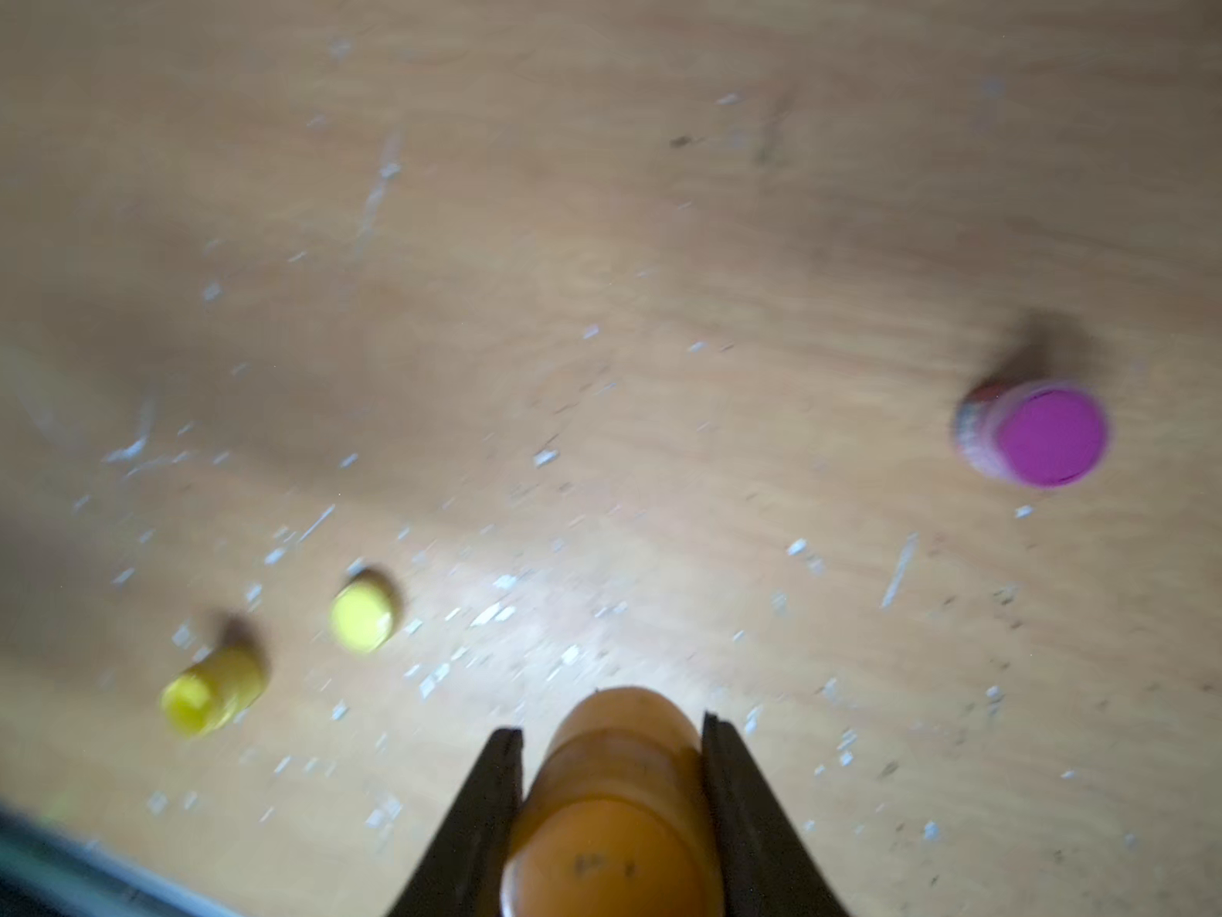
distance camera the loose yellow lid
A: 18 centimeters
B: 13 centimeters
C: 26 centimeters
C: 26 centimeters
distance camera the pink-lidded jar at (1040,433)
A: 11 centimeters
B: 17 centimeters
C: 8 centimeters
B: 17 centimeters
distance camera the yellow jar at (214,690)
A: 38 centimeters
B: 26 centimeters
B: 26 centimeters
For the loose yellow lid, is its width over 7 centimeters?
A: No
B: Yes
A: No
